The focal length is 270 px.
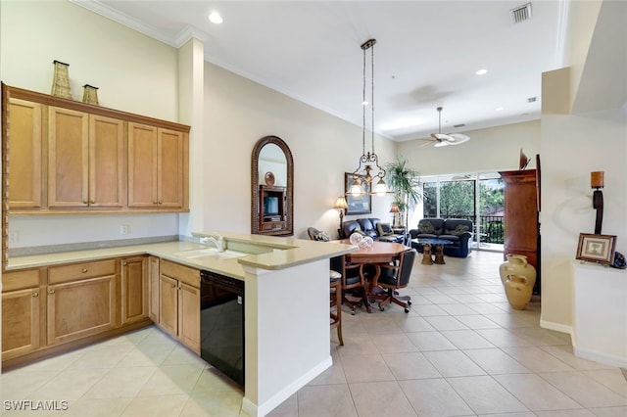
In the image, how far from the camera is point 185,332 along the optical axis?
2520mm

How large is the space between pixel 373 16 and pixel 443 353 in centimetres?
373

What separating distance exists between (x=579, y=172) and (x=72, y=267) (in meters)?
5.15

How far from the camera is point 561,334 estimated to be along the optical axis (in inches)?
116

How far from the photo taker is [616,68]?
2.04 metres

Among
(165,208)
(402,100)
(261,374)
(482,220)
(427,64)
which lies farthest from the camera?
(482,220)

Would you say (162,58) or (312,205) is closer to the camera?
(162,58)

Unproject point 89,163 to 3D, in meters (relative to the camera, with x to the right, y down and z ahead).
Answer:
(-2.29, -0.46, 2.80)

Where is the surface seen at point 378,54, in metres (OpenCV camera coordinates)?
(0.95, -2.26, 4.02)

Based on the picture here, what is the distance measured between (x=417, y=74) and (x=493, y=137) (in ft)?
14.4

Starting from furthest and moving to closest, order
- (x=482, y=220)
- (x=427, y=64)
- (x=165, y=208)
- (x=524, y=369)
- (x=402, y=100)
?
(x=482, y=220) → (x=402, y=100) → (x=427, y=64) → (x=165, y=208) → (x=524, y=369)

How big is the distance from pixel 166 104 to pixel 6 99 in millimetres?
1609

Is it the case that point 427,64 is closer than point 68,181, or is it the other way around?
point 68,181

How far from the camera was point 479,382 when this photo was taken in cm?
219

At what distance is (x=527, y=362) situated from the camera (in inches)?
96.5

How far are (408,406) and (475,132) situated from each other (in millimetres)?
8055

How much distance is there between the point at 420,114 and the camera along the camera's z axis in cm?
669

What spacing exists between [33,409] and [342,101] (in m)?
6.04

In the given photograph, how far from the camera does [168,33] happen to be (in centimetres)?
350

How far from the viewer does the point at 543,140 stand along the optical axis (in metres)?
3.10

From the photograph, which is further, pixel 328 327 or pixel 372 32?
pixel 372 32

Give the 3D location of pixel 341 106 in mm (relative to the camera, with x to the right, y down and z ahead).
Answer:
(634, -2324, 6219)

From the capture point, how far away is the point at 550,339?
2.86 meters
